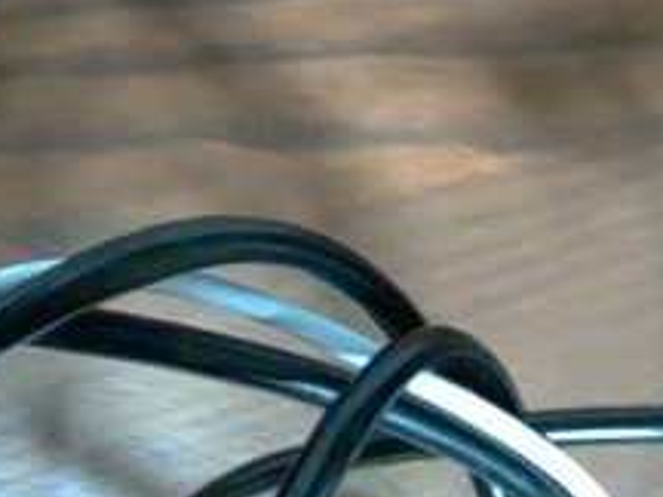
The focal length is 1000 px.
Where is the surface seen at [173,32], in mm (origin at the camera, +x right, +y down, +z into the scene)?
(-30, -40, 187)

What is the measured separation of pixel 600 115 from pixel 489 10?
3.5 cm

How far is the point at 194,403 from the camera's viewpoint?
189mm

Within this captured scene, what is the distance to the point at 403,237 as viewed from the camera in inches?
8.13

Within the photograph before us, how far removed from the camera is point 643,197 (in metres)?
0.230

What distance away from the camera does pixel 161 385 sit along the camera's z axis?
0.186 m

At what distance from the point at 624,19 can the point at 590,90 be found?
18 mm

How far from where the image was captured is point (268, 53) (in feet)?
0.638

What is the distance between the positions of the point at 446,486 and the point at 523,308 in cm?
4.1

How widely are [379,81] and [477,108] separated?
23 mm

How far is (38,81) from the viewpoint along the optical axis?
17.7 cm

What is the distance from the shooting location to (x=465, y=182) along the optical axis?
21.2cm

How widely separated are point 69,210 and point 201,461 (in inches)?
2.13

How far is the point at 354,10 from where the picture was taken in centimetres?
20.2

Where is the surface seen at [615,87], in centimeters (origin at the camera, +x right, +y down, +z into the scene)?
(6.1, -3.5, 22.7)

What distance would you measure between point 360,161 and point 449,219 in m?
0.023

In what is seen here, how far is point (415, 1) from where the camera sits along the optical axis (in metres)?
0.207

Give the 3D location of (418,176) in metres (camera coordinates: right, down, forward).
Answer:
(0.017, -0.015, 0.208)
